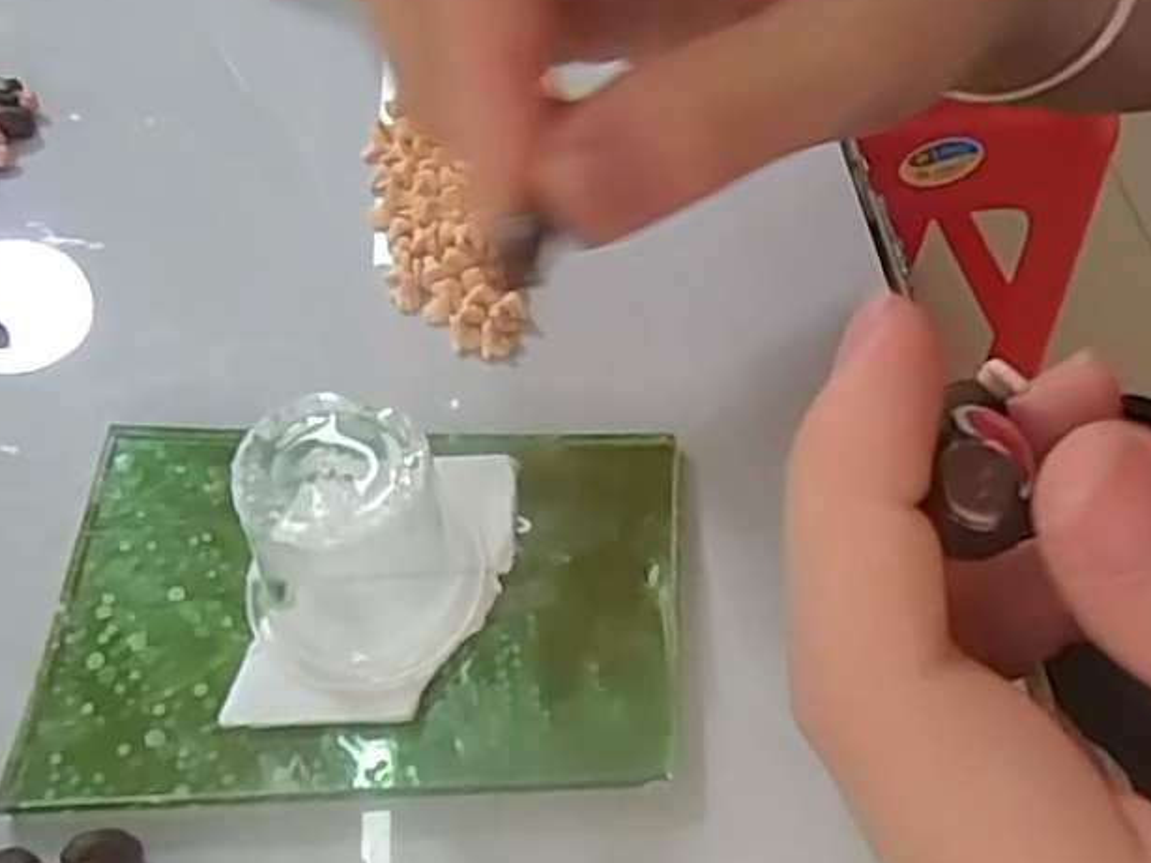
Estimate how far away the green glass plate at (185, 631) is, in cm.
18.5
